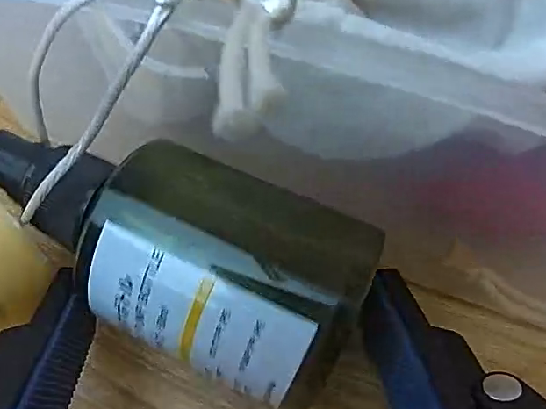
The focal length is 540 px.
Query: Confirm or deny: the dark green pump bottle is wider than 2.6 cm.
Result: yes
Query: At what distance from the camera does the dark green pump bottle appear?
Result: 9.0 cm.
